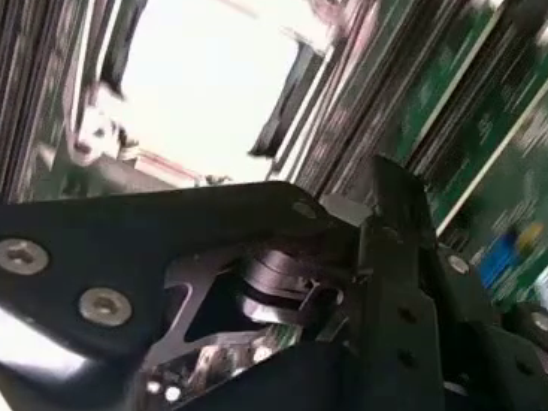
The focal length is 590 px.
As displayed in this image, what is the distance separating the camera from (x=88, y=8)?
0.176 meters

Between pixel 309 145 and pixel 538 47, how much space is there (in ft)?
0.241

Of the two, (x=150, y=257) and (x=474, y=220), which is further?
(x=474, y=220)

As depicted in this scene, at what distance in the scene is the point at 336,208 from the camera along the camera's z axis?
0.137 metres

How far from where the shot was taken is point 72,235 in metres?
0.087

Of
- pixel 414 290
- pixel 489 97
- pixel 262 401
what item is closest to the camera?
pixel 262 401

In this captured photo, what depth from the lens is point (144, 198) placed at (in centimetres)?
10.2

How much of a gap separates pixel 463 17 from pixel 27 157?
14.6 centimetres

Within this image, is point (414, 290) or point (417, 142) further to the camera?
point (417, 142)

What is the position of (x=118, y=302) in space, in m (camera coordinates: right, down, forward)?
(-0.020, 0.013, 0.079)

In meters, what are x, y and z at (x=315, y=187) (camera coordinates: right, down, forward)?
(0.014, -0.006, 0.197)

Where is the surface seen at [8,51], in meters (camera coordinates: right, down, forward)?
(-0.078, -0.046, 0.188)

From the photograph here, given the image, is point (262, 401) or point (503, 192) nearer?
point (262, 401)

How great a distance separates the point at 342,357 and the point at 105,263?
37 mm

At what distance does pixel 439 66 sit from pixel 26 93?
127 mm

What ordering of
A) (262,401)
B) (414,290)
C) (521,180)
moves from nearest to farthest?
1. (262,401)
2. (414,290)
3. (521,180)

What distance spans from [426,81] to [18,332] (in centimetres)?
13.6

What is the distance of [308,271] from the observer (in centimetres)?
11.3

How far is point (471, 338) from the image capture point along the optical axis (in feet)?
0.330

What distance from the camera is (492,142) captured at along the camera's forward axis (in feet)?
0.501

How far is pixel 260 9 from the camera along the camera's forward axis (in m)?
0.166

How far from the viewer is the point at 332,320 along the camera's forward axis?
110 millimetres
